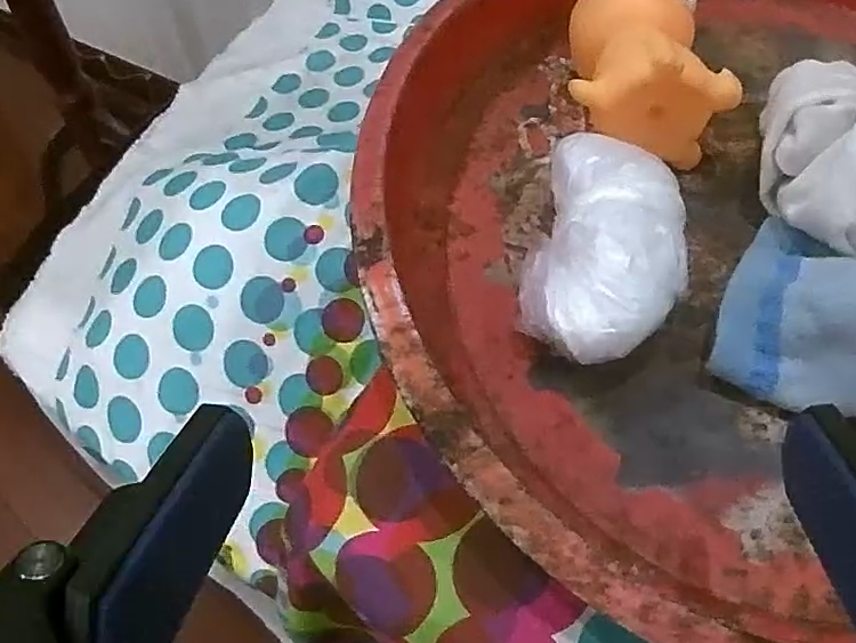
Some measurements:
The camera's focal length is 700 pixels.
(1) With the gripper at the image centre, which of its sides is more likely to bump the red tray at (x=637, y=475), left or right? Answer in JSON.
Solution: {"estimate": "right"}
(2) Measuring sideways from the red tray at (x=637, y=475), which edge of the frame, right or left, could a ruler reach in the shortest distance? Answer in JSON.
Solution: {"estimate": "right"}
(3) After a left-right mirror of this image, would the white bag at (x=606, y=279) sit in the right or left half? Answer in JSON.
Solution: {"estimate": "left"}
